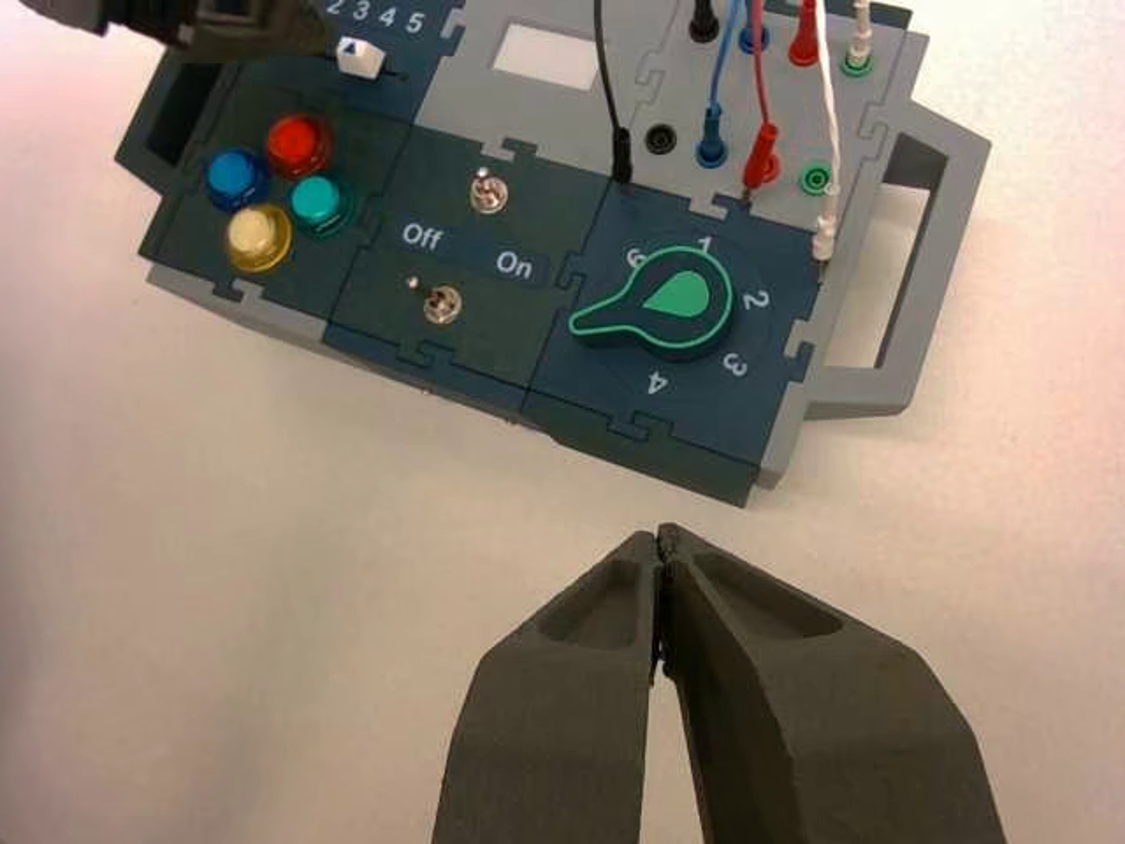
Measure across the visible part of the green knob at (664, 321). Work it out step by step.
Actual size ≈ 4.1 cm
Endpoints: (629, 276), (693, 358)
Size in pixels = √((693 − 629)² + (358 − 276)²) = 104 px
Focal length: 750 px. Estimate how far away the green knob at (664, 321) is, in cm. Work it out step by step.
Depth = focal length × actual size ÷ size in pixels = 750 × 4.1 ÷ 104 = 29.6 cm
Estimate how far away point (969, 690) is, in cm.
34.5
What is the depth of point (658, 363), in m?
0.306
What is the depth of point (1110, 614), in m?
0.340
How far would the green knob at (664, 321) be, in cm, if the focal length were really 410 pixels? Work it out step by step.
Depth = focal length × actual size ÷ size in pixels = 410 × 4.1 ÷ 104 = 16.2 cm
